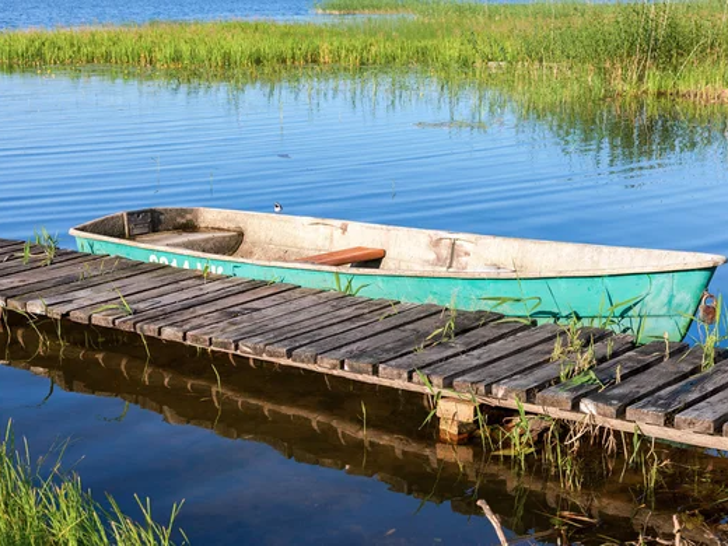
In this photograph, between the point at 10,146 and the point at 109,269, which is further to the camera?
the point at 10,146

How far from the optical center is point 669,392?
547cm

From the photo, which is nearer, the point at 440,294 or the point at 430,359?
the point at 430,359

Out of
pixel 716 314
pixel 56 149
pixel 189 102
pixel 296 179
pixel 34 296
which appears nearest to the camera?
pixel 716 314

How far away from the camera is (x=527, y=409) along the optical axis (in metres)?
5.64

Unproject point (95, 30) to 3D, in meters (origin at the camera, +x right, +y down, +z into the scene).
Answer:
(-8.10, -7.34, 32.21)

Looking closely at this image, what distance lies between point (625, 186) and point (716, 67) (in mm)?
7796

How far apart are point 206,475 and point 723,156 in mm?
11885

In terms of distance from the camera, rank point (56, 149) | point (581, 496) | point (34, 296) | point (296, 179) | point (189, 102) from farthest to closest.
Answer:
point (189, 102) > point (56, 149) > point (296, 179) > point (34, 296) > point (581, 496)

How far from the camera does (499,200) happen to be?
42.3 feet

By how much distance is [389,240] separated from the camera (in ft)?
28.6

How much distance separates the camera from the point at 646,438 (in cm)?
607

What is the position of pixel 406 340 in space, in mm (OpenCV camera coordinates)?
(261, 415, 6511)

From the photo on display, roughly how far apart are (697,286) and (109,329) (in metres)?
4.48

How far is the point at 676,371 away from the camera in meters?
5.78

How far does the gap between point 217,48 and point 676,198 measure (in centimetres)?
1721

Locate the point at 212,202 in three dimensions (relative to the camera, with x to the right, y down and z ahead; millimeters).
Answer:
(-1894, -882, 13286)

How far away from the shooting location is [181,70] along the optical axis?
27.4 m

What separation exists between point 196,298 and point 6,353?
1.64 metres

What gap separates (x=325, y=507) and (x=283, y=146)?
12177 mm

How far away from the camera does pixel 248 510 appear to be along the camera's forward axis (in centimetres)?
533

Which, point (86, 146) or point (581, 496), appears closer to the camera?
point (581, 496)

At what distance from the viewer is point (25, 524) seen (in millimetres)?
4226
